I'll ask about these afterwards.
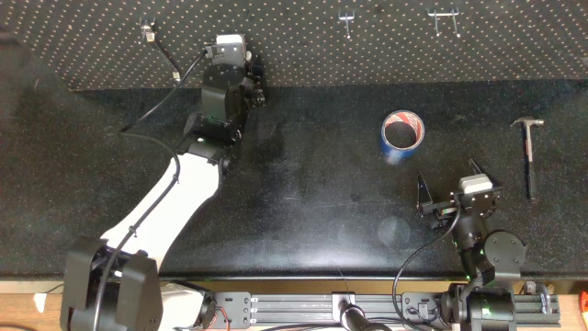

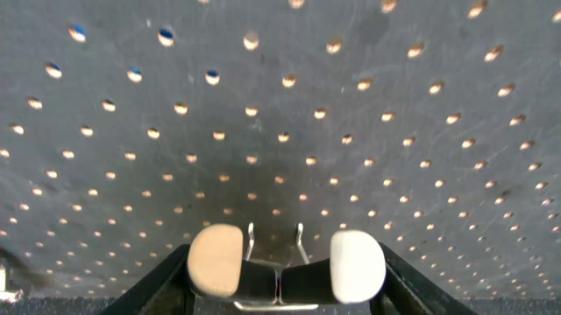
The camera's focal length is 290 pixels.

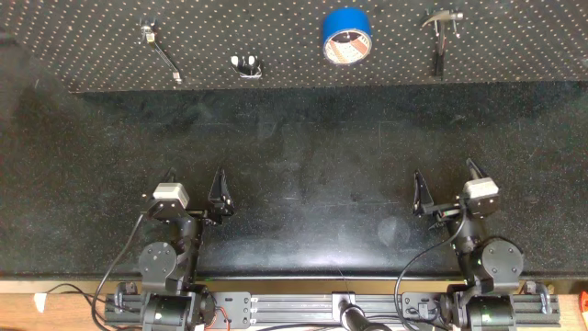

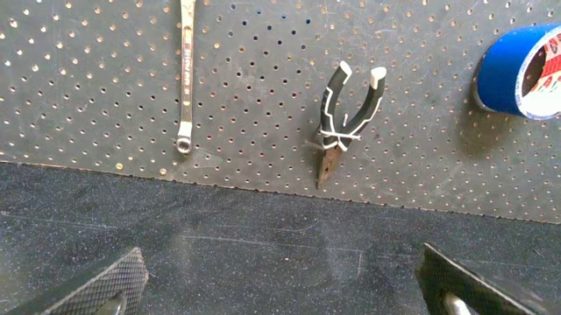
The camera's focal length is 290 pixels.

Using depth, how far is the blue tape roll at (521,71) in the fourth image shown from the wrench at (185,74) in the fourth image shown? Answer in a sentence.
The segment joining the blue tape roll at (521,71) in the fourth image shown and the wrench at (185,74) in the fourth image shown has a length of 345 mm.
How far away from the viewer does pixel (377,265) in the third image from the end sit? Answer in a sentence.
The distance from the camera to pixel (377,265) in the third image from the end comes out to 74 mm.
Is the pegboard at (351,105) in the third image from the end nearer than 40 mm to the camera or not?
nope
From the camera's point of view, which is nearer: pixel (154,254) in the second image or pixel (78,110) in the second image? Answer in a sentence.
From the camera's viewpoint, the closer of pixel (154,254) in the second image and pixel (78,110) in the second image is pixel (78,110) in the second image.
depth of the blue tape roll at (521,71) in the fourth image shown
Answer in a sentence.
The z-distance from the camera to the blue tape roll at (521,71) in the fourth image shown is 284 mm.
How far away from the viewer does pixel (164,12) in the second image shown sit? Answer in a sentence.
The camera is separated from pixel (164,12) in the second image shown by 83 mm.
